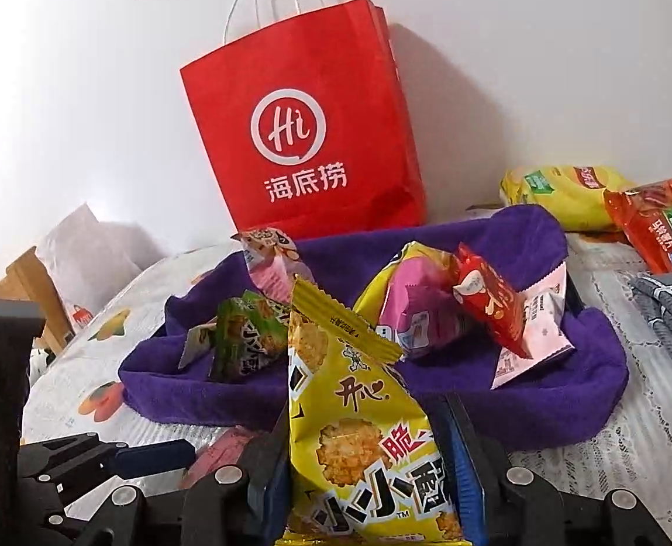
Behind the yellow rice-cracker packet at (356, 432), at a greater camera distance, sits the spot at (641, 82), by 21 centimetres.
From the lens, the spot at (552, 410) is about 13 centimetres away.
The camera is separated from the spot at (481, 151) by 42 centimetres.
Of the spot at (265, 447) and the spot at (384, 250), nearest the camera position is the spot at (265, 447).
